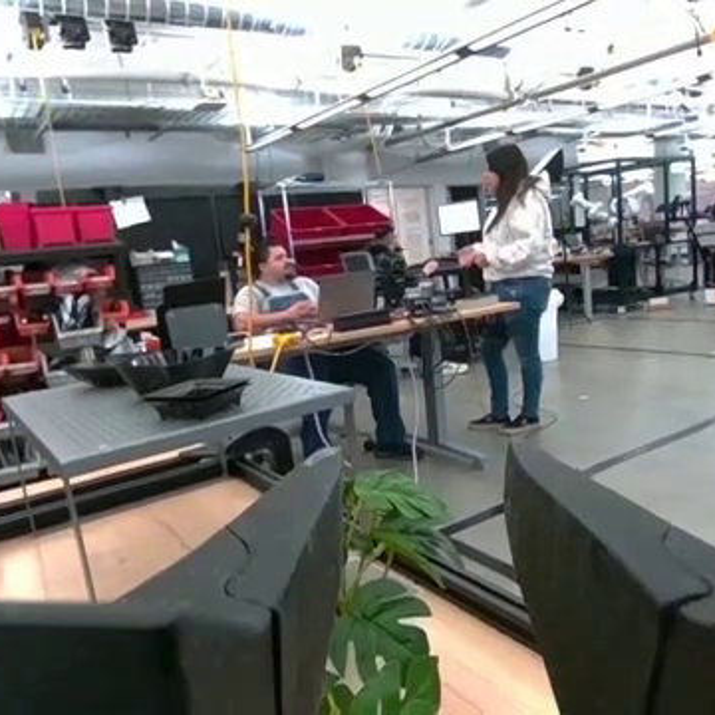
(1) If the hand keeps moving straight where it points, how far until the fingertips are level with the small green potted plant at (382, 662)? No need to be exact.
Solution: 6 in
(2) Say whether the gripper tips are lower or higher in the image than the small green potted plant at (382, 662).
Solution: higher
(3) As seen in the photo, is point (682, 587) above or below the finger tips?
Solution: below
